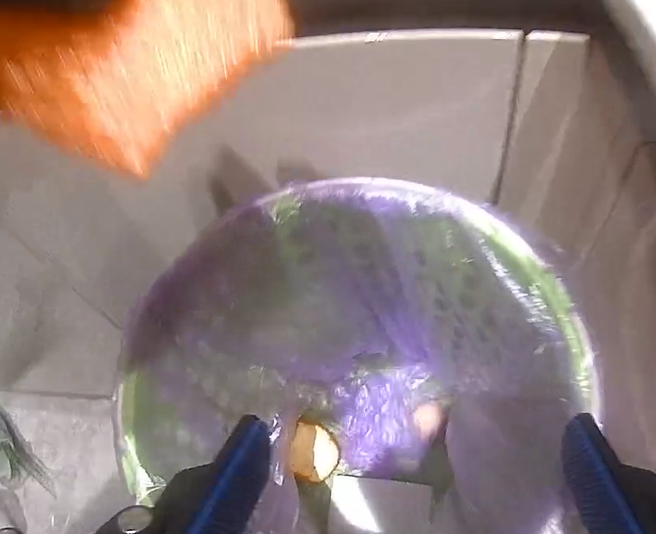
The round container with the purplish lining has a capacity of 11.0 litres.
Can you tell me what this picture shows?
A gripper with two dark and blue fingers is over a round green container with a shiny purplish plastic lining and a few items inside, standing on a grey tiled floor, with a blurry orange thing at the upper left.
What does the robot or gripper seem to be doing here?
It seems to be reaching into a round, lined container, perhaps to drop something in or pick something out.
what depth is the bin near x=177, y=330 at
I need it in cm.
approx. 30 cm
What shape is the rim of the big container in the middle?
round, like a circle
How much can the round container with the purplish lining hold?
11.0 litres
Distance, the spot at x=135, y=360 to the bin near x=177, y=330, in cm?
approx. 3 cm
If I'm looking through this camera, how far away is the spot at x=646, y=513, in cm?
approx. 7 cm
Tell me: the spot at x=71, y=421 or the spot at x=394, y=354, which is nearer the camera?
the spot at x=394, y=354
